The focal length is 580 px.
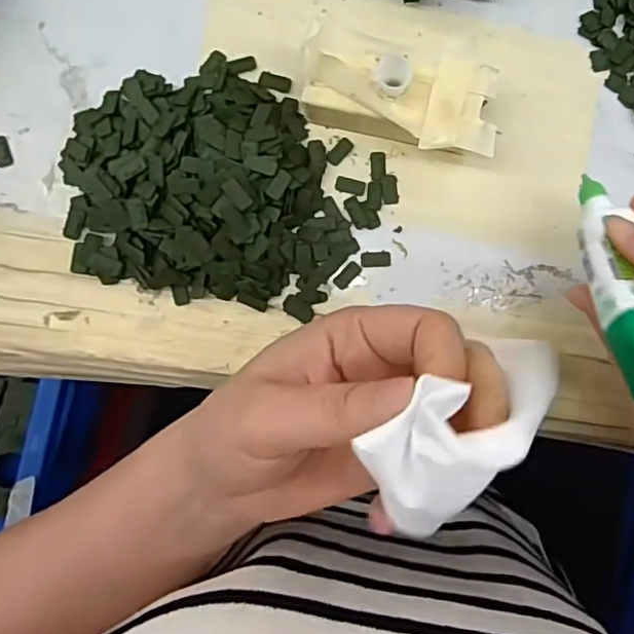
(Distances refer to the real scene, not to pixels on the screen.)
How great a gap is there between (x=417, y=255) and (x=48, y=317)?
168mm

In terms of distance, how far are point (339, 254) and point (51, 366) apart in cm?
13.9

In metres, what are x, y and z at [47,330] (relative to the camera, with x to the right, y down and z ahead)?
(-0.114, 0.002, 0.297)

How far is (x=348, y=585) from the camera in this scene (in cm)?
25.0

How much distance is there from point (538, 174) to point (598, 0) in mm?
98

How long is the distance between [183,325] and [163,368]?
0.021m

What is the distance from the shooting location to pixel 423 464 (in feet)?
0.547

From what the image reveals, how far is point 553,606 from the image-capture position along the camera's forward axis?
0.840 feet

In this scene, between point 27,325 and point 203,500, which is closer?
point 203,500

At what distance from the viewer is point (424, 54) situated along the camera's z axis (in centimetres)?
24.1

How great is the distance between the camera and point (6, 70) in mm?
299

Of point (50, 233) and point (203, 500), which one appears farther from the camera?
point (50, 233)

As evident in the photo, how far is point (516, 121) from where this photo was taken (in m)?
0.268

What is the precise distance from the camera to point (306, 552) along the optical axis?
0.275 metres

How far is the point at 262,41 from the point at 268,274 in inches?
4.52

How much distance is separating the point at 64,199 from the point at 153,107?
0.059 meters

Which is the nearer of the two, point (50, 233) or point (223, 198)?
point (223, 198)

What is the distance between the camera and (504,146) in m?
0.270

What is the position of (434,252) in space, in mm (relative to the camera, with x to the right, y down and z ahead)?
(59, -33, 276)

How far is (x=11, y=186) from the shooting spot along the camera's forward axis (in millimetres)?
301

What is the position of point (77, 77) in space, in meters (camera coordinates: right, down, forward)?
(-0.108, -0.116, 0.295)
